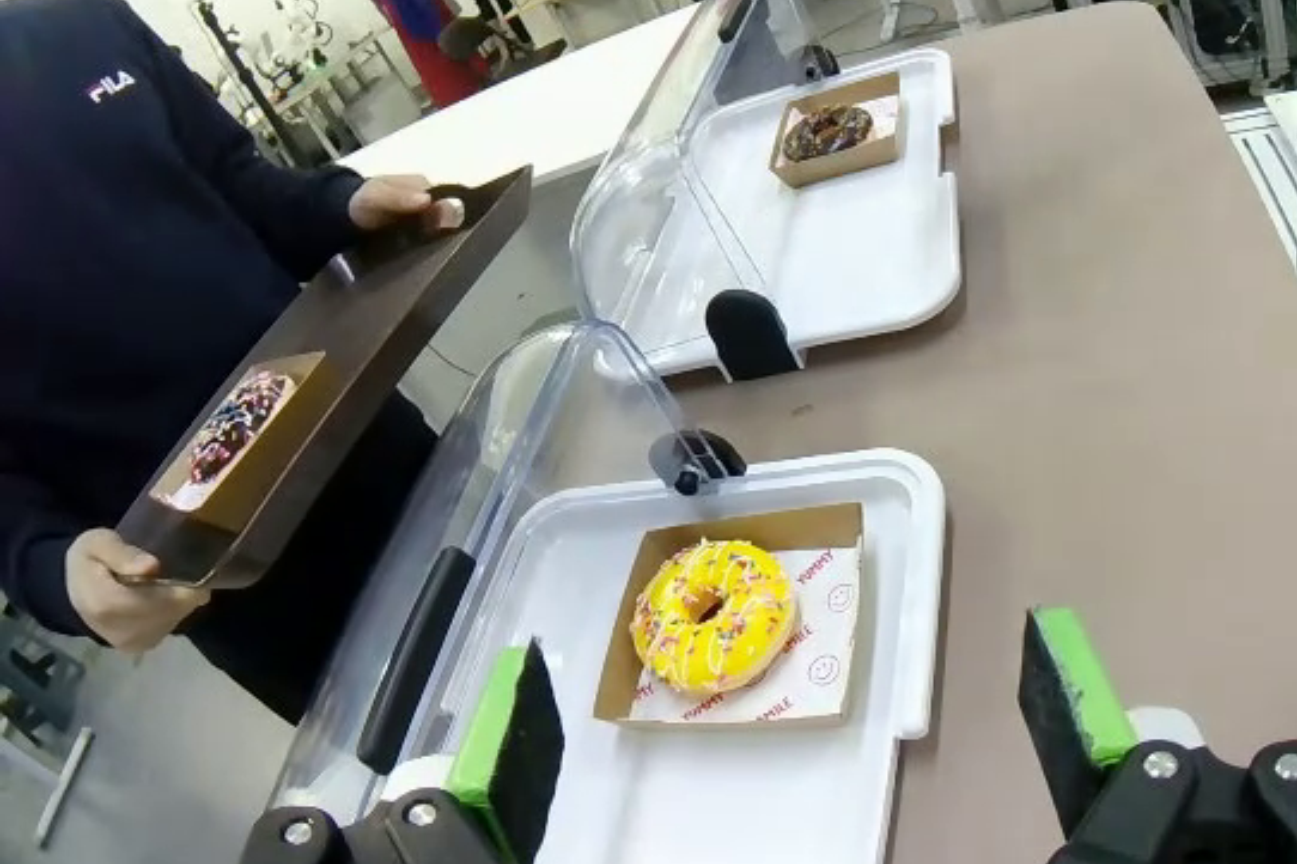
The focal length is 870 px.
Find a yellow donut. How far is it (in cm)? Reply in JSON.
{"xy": [714, 618], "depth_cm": 46.0}
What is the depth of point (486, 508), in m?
0.352
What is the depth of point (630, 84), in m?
1.317
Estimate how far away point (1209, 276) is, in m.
0.538
